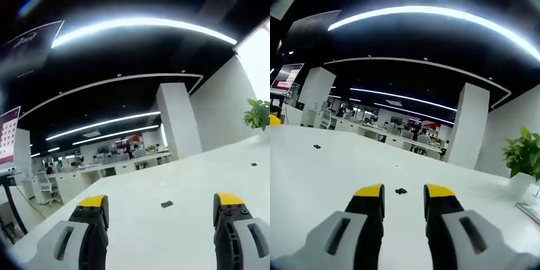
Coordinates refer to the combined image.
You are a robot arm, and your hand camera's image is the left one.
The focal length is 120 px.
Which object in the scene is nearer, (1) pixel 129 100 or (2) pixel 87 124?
(1) pixel 129 100

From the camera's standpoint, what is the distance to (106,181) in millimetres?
797

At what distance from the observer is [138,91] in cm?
322.6

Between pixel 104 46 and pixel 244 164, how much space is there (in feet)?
7.572

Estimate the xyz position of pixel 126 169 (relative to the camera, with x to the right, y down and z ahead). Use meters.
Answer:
(-0.187, 0.681, 2.303)

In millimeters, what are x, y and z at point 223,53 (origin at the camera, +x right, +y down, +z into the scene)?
(1803, -1878, 1585)

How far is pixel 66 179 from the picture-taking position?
2201 millimetres

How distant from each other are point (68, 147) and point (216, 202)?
6.050m

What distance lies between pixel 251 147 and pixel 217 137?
2.515 meters

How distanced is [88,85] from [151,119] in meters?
3.084

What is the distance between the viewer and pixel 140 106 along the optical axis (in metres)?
4.137

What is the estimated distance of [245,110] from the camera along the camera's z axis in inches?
62.62

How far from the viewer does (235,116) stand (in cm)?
190.5

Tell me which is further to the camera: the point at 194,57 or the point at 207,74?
the point at 207,74

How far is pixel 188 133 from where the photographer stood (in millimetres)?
2691

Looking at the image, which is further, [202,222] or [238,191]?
[238,191]

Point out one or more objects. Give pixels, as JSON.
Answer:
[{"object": "screen", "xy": [0, 138]}, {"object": "potted green plant", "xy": [262, 115]}]

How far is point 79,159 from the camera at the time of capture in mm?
5008
